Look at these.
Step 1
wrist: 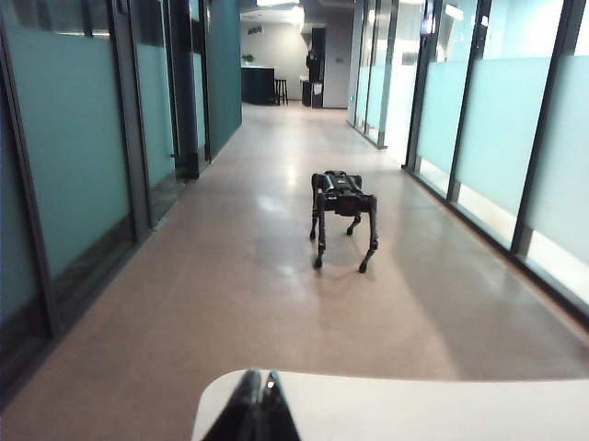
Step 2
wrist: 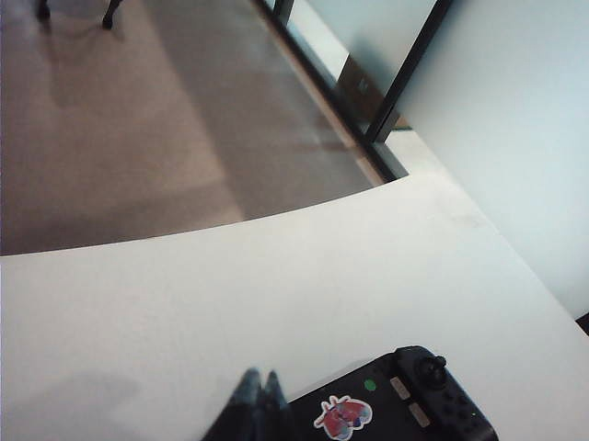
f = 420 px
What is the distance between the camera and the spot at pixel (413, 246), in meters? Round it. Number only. 0.5
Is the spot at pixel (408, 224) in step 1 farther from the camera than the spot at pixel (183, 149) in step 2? Yes.
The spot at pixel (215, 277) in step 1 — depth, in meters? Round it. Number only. 2.1
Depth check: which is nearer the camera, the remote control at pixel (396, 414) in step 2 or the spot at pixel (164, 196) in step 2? remote control at pixel (396, 414) in step 2
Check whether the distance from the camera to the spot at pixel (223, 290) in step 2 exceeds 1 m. No.
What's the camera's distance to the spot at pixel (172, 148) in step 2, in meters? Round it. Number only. 1.5
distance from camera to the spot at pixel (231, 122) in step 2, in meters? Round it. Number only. 1.7
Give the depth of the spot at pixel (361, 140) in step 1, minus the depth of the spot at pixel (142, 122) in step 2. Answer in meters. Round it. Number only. 3.8
